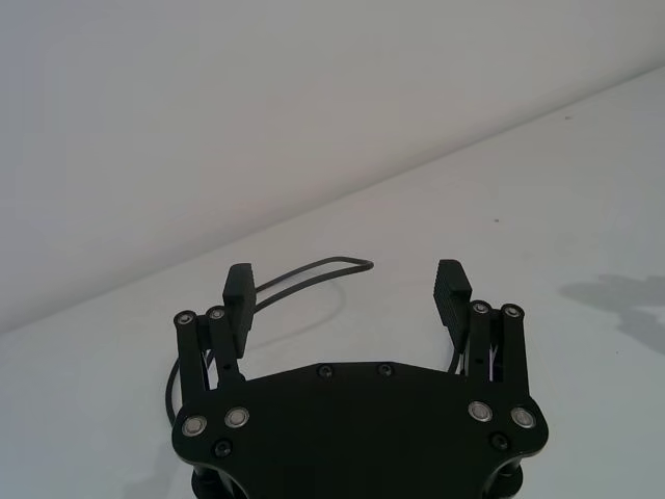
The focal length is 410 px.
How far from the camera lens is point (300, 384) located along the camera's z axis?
0.390 ft

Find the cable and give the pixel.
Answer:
(321, 278)

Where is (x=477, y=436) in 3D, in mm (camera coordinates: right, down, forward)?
(37, 47, 104)

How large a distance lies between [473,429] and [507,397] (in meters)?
0.016

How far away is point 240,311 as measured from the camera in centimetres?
16.2

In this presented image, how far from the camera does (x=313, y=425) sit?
0.108 meters

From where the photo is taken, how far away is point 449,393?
11.5 centimetres

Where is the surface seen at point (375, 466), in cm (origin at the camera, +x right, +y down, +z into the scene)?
(1.1, 5.2, 9.9)

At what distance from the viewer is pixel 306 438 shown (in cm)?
10.6

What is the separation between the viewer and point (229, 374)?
0.453 ft

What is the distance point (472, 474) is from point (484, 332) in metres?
0.060

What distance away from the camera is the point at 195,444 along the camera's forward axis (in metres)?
0.105

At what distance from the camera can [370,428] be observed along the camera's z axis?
107mm
